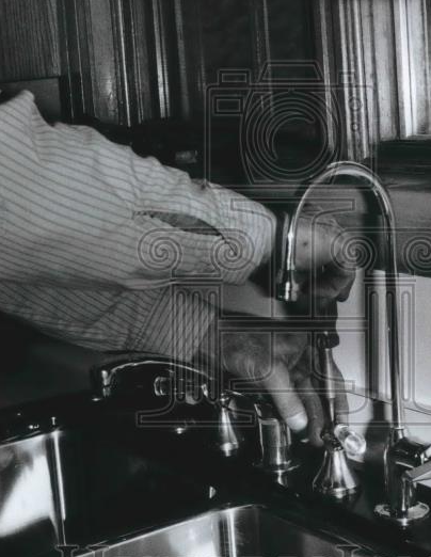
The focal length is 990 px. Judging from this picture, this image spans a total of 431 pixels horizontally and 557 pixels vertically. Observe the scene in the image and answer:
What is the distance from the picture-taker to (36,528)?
108 cm

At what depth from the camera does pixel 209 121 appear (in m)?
0.88

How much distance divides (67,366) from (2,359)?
7 centimetres

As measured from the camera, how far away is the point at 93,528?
1078 millimetres

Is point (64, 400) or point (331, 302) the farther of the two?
point (64, 400)

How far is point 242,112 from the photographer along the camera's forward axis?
882mm

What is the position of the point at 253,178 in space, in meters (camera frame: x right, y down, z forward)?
(0.03, -0.09, 0.88)

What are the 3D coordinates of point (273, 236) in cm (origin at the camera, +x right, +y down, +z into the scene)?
(5, -4, 88)

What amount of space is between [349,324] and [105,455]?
1.10 feet

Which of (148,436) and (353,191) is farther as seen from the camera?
(148,436)

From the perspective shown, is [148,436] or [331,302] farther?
[148,436]

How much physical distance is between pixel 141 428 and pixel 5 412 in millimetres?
155

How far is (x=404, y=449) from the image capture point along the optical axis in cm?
87

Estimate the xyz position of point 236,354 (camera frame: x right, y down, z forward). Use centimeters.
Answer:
(2, 7, 95)

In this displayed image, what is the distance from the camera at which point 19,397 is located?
1.08m

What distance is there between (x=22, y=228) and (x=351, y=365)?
0.33m

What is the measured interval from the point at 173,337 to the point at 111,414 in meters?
0.17

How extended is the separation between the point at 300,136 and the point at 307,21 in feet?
0.32

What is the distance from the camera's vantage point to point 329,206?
87cm

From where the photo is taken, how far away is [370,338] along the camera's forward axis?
0.92 m

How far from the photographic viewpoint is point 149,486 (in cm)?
104
